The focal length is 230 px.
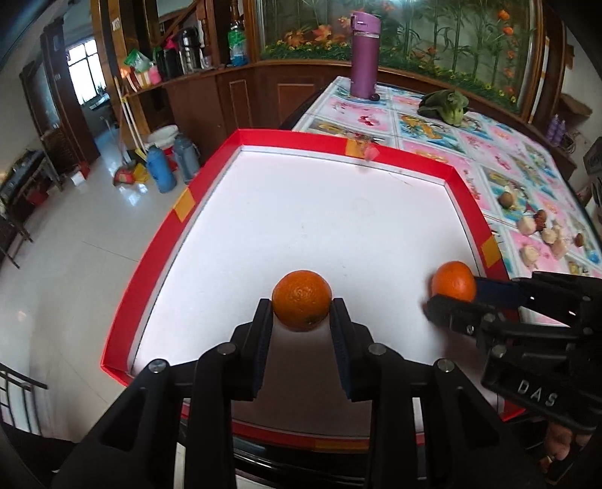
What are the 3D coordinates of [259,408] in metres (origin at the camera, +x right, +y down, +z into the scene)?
(-0.022, 0.088, 0.103)

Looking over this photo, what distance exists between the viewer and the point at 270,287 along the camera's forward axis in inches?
5.81

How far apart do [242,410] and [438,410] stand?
0.100 m

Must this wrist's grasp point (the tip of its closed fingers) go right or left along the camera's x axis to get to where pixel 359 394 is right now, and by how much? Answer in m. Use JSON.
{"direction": "right", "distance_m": 0.021}

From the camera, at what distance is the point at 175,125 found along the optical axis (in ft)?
4.628

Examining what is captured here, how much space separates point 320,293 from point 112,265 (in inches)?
58.18

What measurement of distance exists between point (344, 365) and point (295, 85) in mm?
1432

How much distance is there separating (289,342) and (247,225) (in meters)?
0.097

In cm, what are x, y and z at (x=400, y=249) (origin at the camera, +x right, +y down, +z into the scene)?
(8.0, 0.1, 17.0)

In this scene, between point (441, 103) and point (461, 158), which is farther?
point (441, 103)

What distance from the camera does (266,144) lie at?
0.241 m

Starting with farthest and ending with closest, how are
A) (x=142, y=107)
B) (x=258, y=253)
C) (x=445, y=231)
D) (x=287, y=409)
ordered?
(x=142, y=107), (x=445, y=231), (x=258, y=253), (x=287, y=409)

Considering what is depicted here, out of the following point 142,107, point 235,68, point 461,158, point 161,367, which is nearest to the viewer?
point 161,367

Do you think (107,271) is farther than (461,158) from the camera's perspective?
Yes

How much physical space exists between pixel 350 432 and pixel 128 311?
0.149 metres

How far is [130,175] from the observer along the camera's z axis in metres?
1.516

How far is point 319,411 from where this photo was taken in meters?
0.102

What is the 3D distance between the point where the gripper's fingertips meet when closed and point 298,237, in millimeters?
61

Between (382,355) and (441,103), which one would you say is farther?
(441,103)

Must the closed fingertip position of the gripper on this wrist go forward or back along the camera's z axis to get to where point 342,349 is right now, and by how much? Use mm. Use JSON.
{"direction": "back", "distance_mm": 48}

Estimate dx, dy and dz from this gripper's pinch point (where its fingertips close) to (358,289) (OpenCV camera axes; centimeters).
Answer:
(4.0, -0.7, 1.7)

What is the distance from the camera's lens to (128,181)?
154.6 cm

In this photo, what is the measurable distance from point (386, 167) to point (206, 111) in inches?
55.31

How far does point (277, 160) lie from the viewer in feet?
0.786

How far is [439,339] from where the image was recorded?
124 millimetres

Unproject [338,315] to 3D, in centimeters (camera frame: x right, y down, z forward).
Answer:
(1.8, 3.1, 10.2)

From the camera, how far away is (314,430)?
0.311 ft
